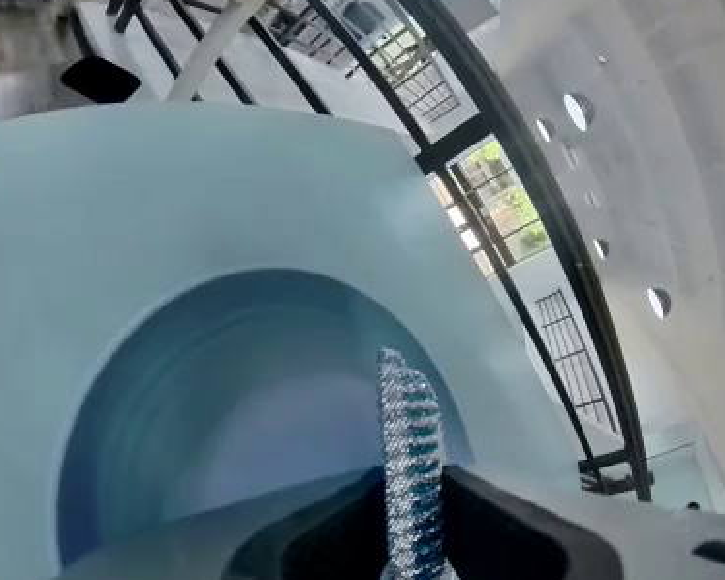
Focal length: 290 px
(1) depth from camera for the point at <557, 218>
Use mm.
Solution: About 634mm.
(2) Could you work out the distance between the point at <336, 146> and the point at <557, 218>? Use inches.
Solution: It's about 23.1in.
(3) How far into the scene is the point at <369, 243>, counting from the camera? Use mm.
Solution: Its depth is about 315mm.
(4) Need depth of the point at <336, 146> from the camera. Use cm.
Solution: Maybe 35.5cm.
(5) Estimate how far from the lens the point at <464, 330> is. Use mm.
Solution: Roughly 424mm.
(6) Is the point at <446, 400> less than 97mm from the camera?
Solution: no
